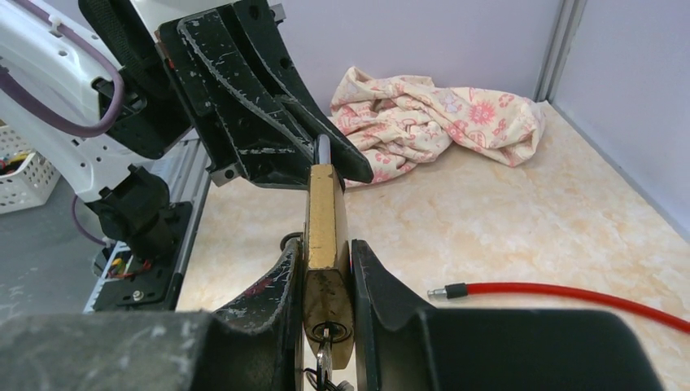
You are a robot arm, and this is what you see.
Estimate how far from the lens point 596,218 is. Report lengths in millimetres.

510 mm

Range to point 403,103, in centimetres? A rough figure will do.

65 cm

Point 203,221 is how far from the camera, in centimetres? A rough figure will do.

61 cm

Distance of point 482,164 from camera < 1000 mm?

yep

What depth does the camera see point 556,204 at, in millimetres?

539 mm

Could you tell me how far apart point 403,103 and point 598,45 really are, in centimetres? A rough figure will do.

35 cm

